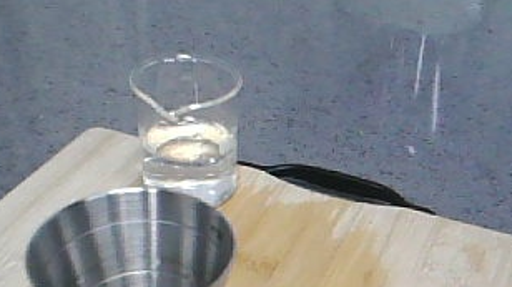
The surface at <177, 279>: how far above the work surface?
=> It's 112mm up.
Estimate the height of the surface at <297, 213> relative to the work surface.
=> It's 17mm up.
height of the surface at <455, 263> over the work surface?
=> It's 18mm up.
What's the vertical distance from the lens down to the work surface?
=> It's 255mm up.
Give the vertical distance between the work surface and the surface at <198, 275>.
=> It's 116mm up.
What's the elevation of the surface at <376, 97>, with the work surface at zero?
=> Its height is 0mm.
